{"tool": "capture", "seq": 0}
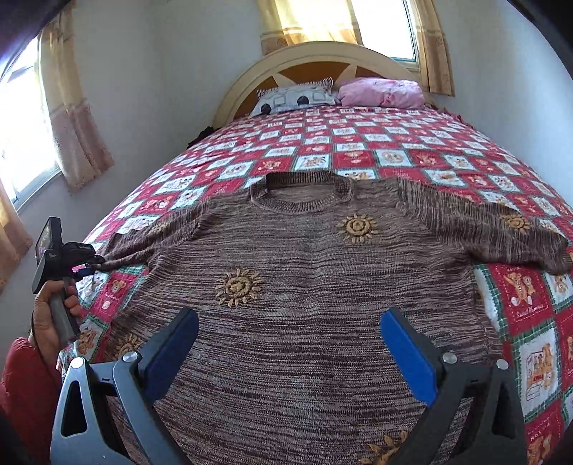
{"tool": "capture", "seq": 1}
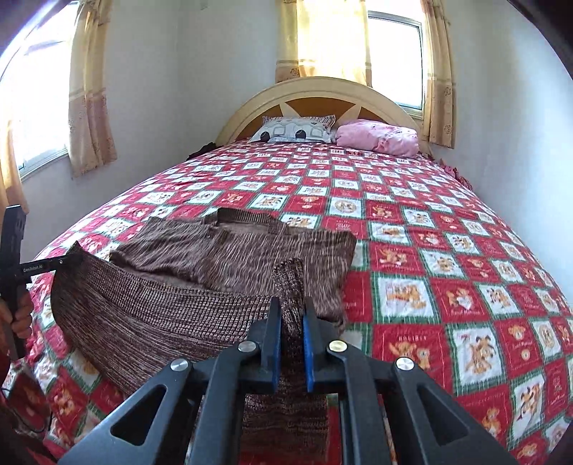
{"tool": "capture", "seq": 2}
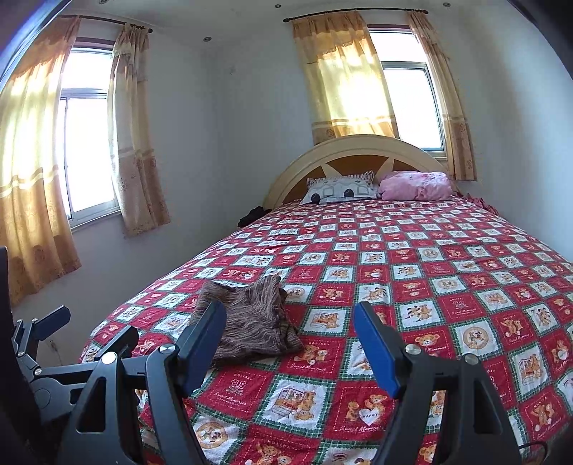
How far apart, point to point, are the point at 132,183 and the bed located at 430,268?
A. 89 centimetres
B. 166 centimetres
B.

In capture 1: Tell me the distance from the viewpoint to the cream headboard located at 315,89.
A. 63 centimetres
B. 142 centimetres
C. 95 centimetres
B.

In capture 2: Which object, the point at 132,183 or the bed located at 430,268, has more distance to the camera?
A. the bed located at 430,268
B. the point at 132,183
B.

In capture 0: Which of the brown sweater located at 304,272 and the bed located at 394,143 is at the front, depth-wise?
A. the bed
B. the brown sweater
B.

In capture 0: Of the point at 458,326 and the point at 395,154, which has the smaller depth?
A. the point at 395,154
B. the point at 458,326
B.

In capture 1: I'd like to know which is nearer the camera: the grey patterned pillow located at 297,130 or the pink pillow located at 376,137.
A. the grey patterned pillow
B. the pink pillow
B.

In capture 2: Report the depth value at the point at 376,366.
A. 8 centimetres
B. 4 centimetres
A.

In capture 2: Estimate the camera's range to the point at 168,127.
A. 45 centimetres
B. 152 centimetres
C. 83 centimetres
B.

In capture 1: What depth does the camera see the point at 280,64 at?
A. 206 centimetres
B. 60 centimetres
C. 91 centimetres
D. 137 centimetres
D.

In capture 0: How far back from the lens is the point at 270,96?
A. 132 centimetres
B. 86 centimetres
A.

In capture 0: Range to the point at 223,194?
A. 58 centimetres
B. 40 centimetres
B.

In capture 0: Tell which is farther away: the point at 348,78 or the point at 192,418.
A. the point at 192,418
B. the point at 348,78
B.

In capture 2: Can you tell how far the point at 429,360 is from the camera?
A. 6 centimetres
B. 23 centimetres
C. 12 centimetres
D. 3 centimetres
A.

